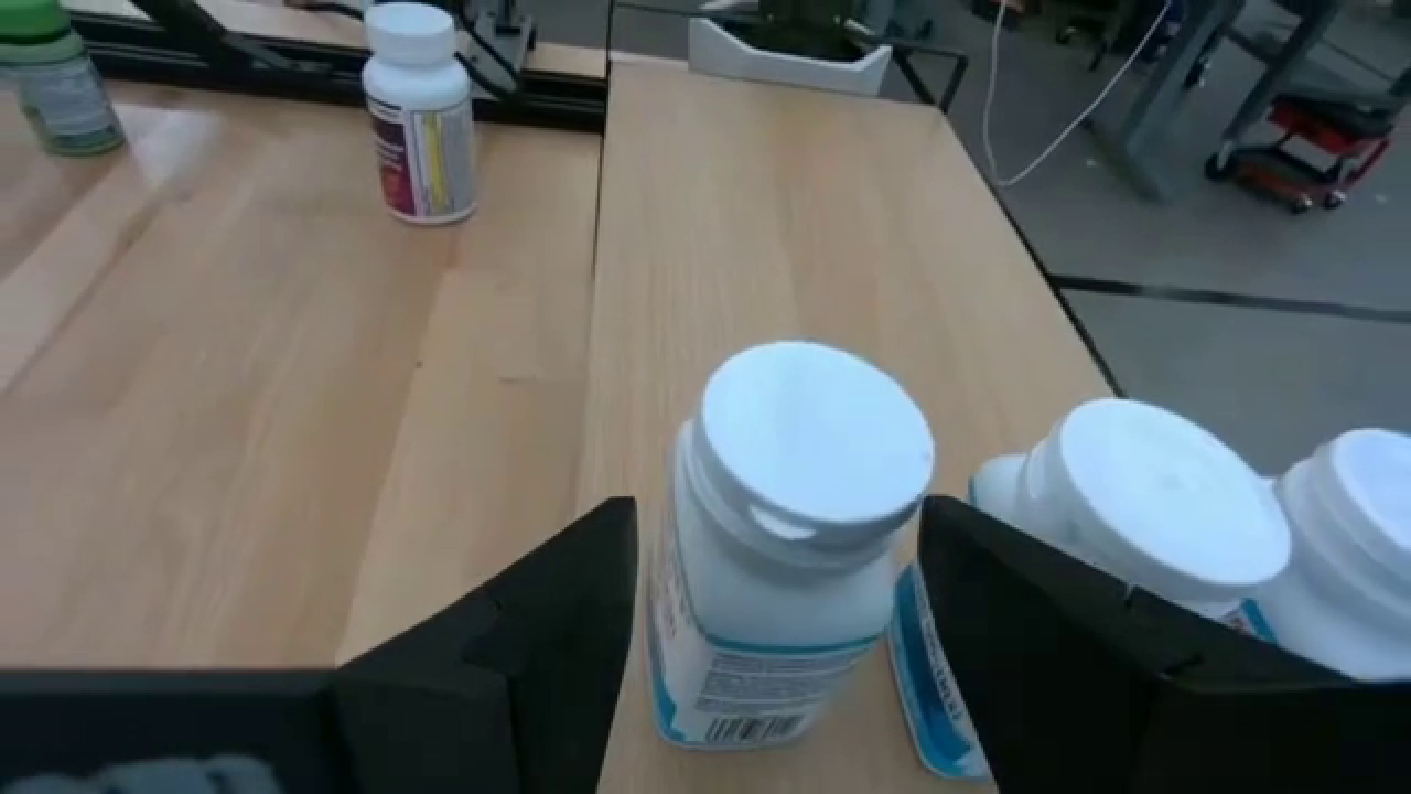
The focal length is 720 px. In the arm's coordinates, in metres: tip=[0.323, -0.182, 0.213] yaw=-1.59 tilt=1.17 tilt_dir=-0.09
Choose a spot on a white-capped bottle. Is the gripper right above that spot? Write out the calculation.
White-capped bottle: pixel (796, 550)
Where the gripper would land: (776, 524)
Offset right in the picture ~ 0.002 m
Offset up in the picture ~ -0.007 m
Picture right, in the arm's axes = (cos(yaw), sin(yaw)) = (cos(-1.59), sin(-1.59)) = (-0.019, -1.000)
Picture up, in the arm's axes = (-sin(yaw), cos(yaw)) = (1.000, -0.019)
Move = offset right * picture right + offset up * picture up = 0.002 * (-0.019, -1.000) + (-0.007) * (1.000, -0.019) = (-0.007, -0.002) m
New position = tip + move = (0.323, -0.182) + (-0.007, -0.002) = (0.316, -0.184) m
Length of the move = sqrt((-0.007)**2 + (-0.002)**2) = 0.007 m
Lined up (within 0.02 m)? 0.007 < 0.02, so yes
